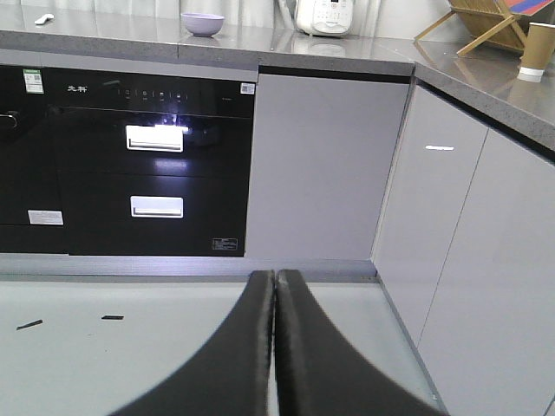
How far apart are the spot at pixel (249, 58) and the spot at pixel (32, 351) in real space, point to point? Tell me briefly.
Close to 3.4 feet.
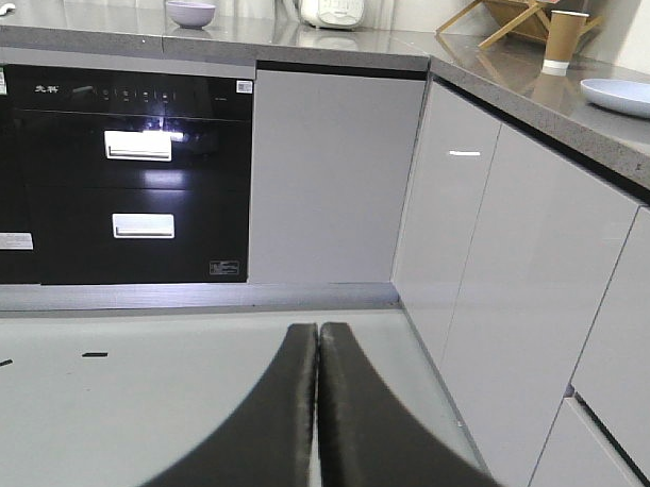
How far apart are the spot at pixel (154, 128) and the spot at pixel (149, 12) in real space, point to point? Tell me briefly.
Close to 1.8 feet.
